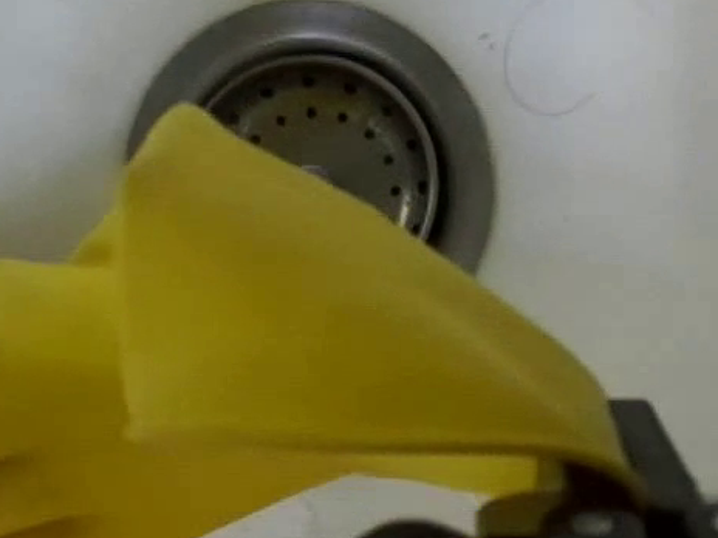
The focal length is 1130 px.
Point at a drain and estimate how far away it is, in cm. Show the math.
Position in the image: (463, 160)
Edges: (173, 53), (493, 166)
Apparent size = √((493 - 173)² + (166 - 53)²) = 339 px
True size ≈ 10.2 cm
Distance from the camera = focal length · true size / apparent size = 1130 · 10.2 / 339 = 34.0 cm
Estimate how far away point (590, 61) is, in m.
0.350
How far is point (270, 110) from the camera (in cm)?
34.2
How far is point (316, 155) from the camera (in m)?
0.349
